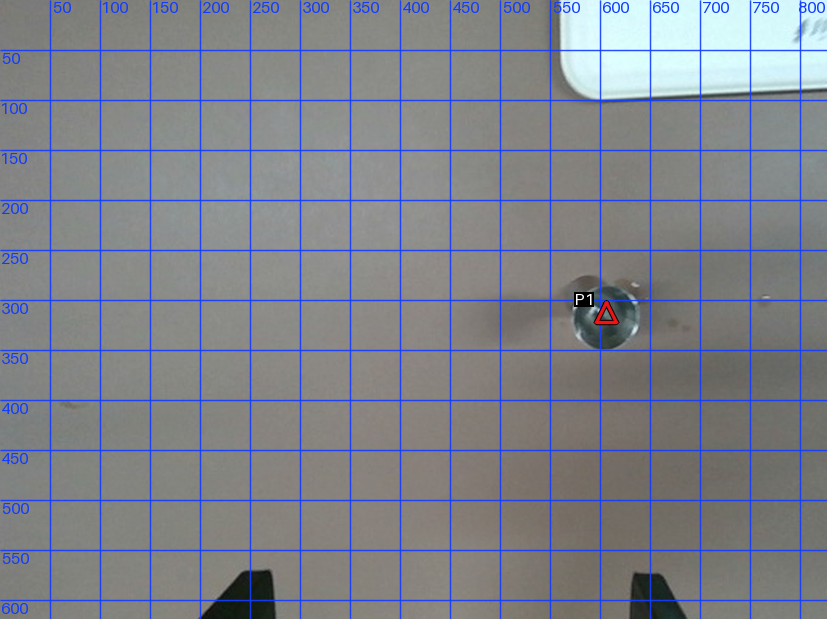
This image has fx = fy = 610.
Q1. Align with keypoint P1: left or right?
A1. Right.

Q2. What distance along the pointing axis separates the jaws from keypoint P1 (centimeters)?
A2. Around 29.7 cm.

